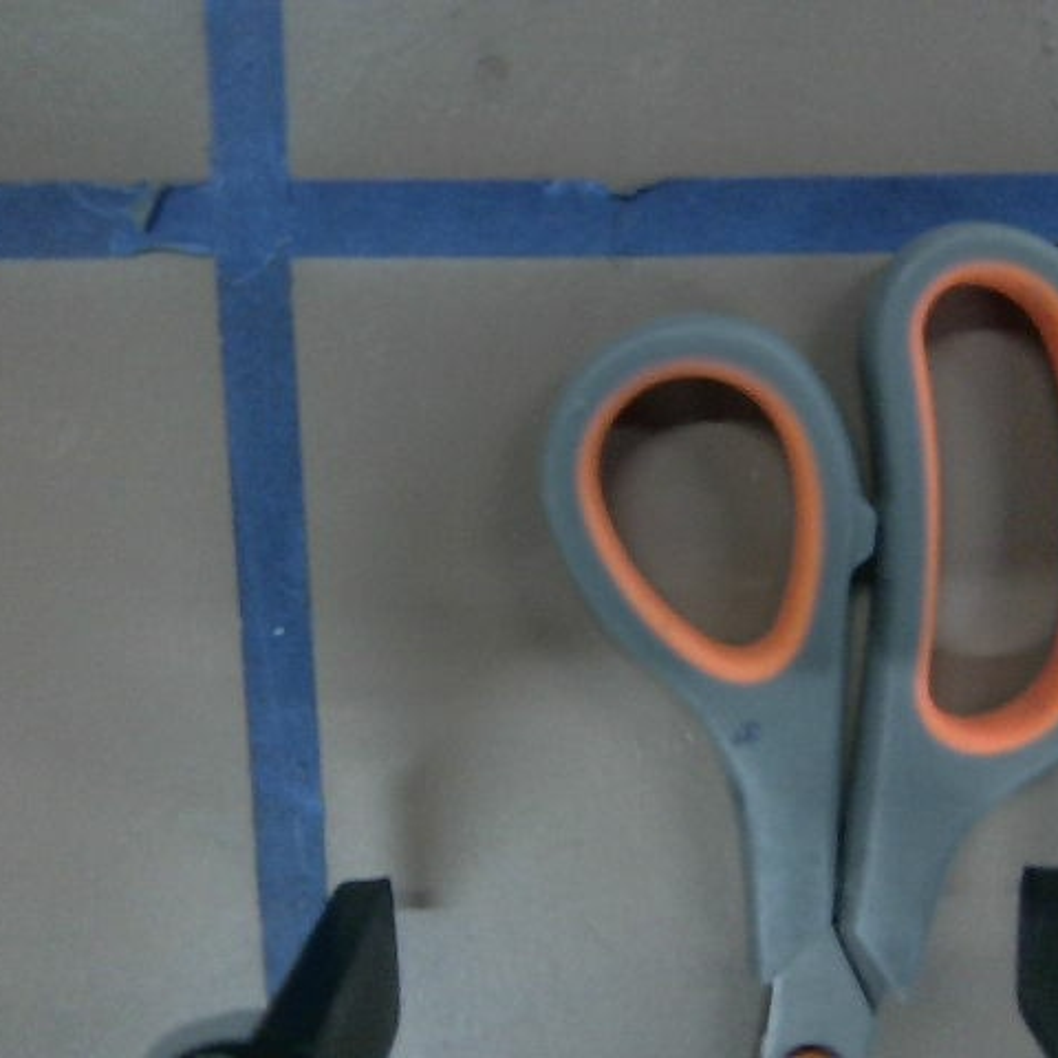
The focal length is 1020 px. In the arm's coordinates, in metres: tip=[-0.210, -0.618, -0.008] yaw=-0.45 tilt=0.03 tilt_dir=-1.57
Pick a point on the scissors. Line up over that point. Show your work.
Scissors: at (794, 739)
Where the gripper would land: (701, 905)
Gap right in the picture ≈ 0.012 m
Gap up in the picture ≈ 0.031 m
Picture right, in the arm's axes = (cos(yaw), sin(yaw)) = (cos(-0.45), sin(-0.45)) = (0.900, -0.435)
Picture up, in the arm's axes = (-sin(yaw), cos(yaw)) = (0.435, 0.900)
Move = gap right × picture right + gap up × picture up = 0.012 × (0.900, -0.435) + 0.031 × (0.435, 0.900) = (0.024, 0.023) m
New position = tip + move = (-0.210, -0.618) + (0.024, 0.023) = (-0.186, -0.595) m
Distance to move = √(0.024² + 0.023²) = 0.033 m
Lined up to begin with (within 0.02 m)? 0.033 ≥ 0.02, so no
